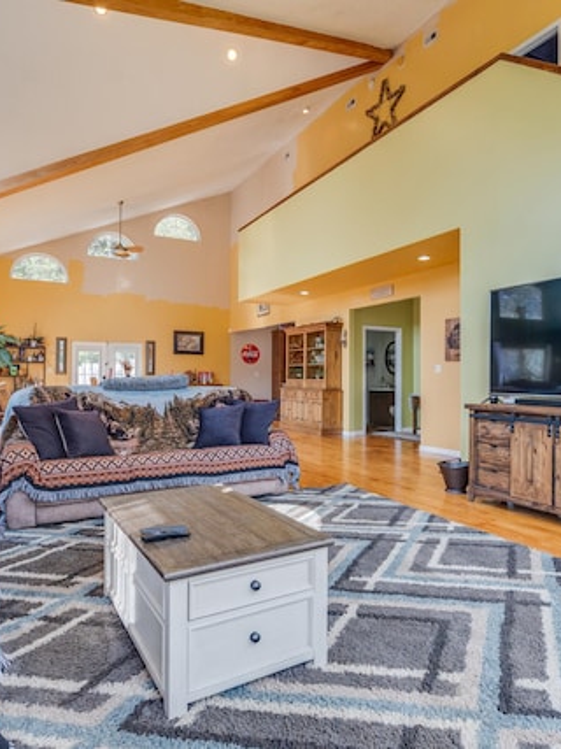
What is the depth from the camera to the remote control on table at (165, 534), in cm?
184.0
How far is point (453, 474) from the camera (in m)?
4.352
